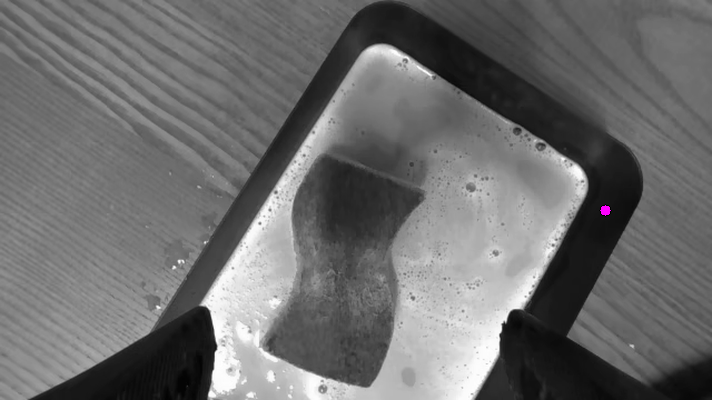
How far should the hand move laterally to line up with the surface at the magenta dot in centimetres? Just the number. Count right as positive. +14.6
